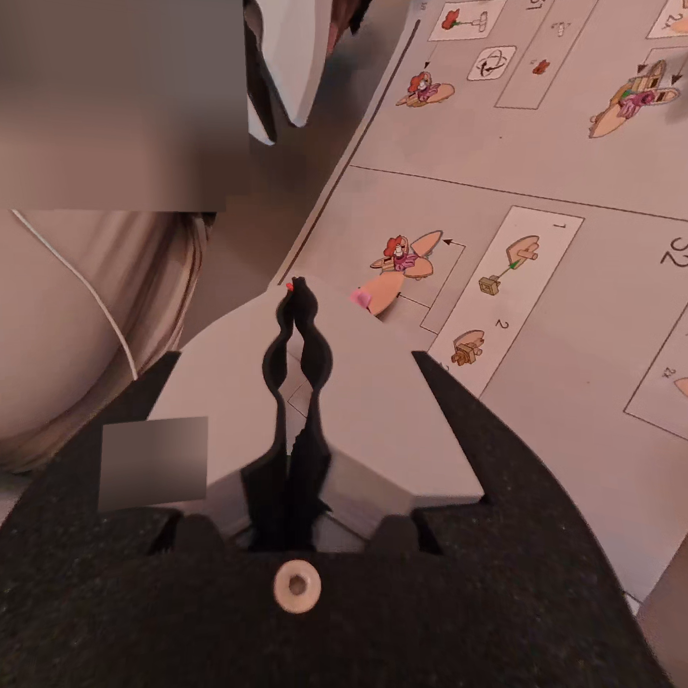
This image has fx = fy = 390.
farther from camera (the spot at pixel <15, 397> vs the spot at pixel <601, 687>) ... spot at pixel <15, 397>
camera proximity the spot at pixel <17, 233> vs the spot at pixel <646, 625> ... spot at pixel <646, 625>
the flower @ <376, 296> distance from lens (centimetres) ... 16.8
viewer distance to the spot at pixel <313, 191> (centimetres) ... 21.3
